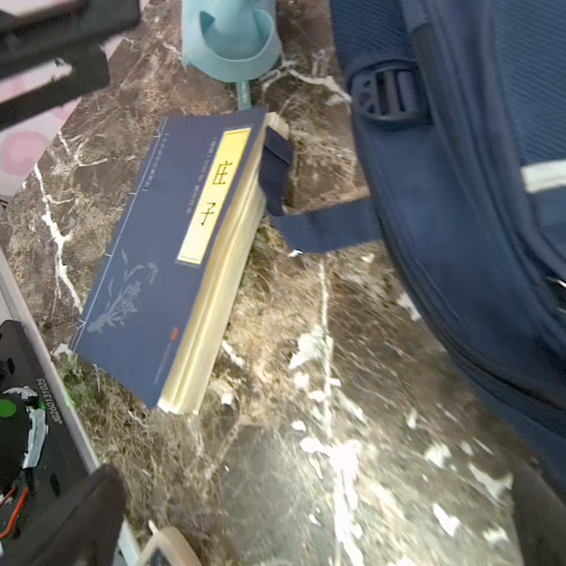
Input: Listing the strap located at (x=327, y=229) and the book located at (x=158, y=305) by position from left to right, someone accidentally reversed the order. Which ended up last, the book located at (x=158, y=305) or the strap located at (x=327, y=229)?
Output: the book
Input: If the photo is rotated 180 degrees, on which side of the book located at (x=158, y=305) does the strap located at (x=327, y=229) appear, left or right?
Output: left
